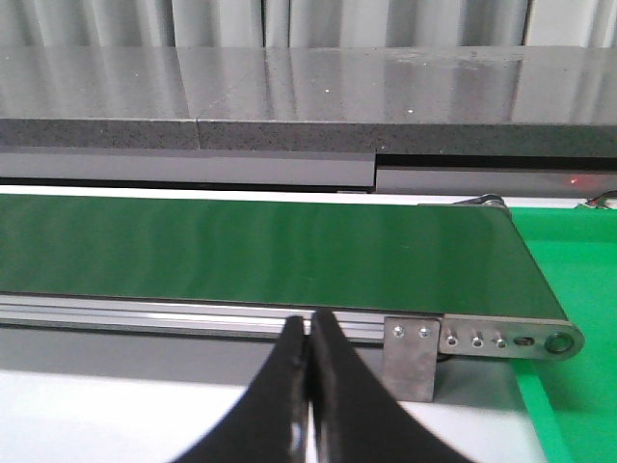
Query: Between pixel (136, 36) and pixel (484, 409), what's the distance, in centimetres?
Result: Approximately 124.1 centimetres.
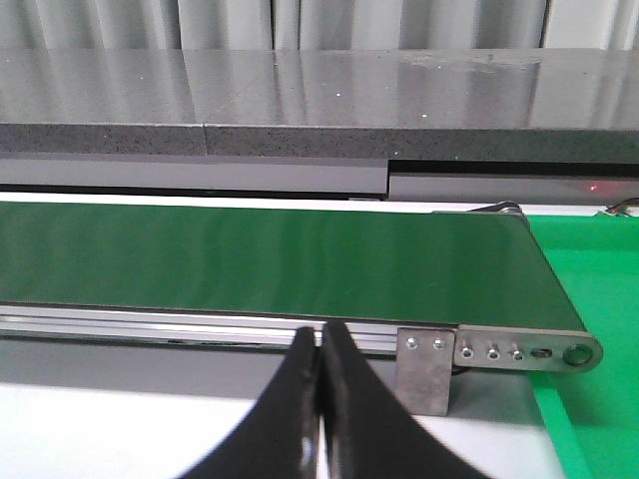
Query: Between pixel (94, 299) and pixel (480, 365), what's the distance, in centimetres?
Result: Approximately 24.4 centimetres.
